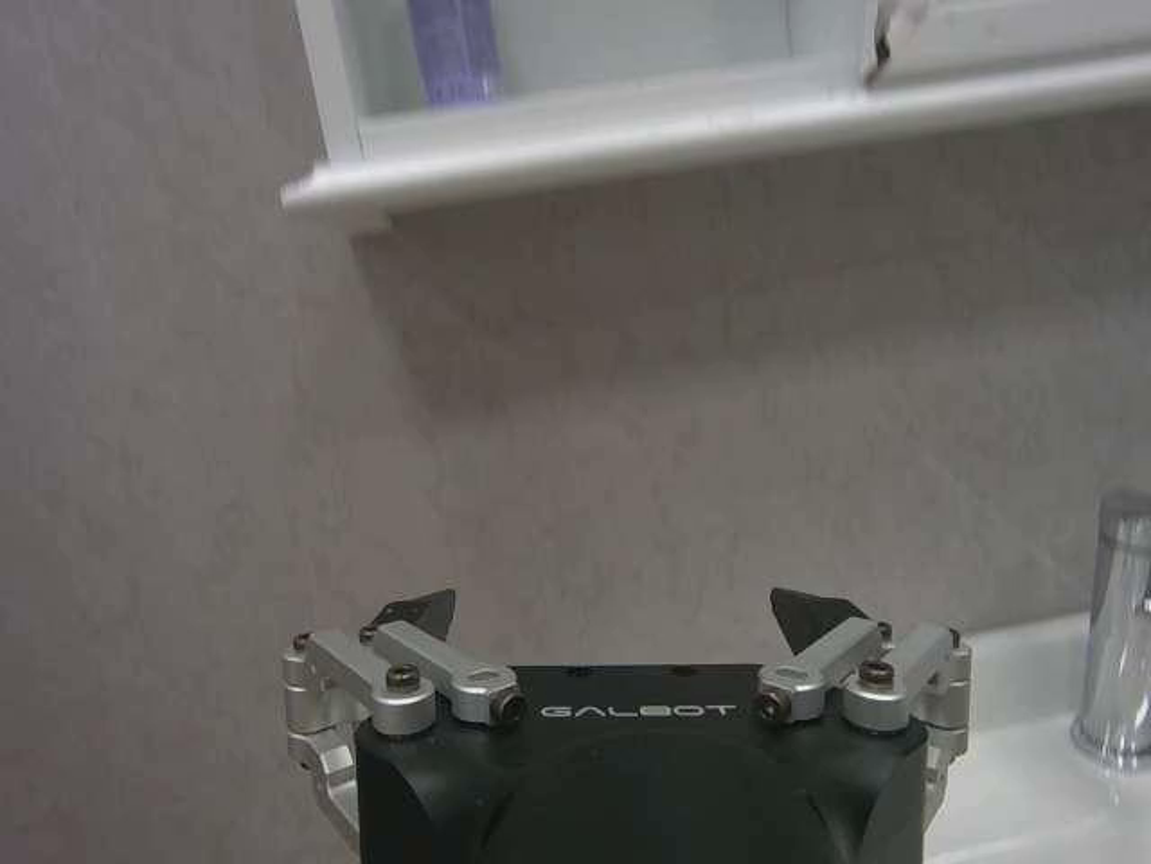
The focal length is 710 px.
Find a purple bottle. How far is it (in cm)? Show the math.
Position in the image: (454, 31)
Edge pixels: (418, 54), (495, 44)
Size in the image = √((495 - 418)² + (54 - 44)²) = 78 px
Physical size ≈ 4.1 cm
Distance = focal length × physical size / size in the image = 710 × 4.1 / 78 = 37.3 cm
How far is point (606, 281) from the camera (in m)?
0.482
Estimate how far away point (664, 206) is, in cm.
47.4
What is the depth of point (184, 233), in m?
0.455
